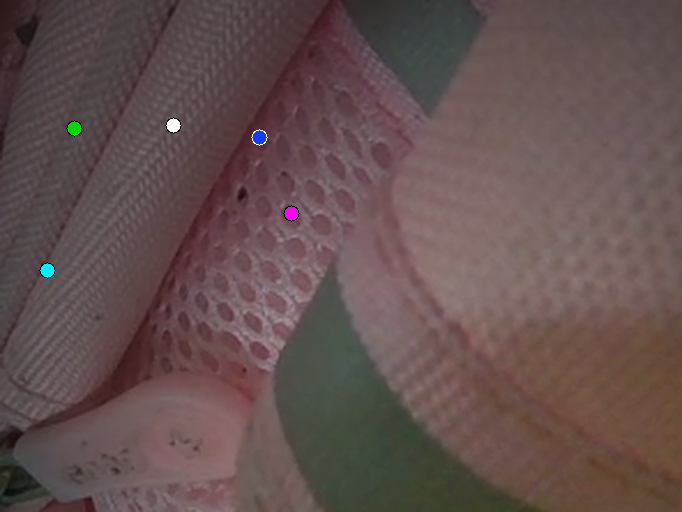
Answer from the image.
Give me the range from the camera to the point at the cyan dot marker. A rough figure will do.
The point at the cyan dot marker sits about 11 cm away.
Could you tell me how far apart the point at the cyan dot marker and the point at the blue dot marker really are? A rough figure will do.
Around 3 cm.
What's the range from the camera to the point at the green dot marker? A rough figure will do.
Maybe 10 cm.
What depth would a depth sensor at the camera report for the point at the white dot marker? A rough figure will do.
Maybe 10 cm.
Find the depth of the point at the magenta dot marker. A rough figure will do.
10 cm from the camera.
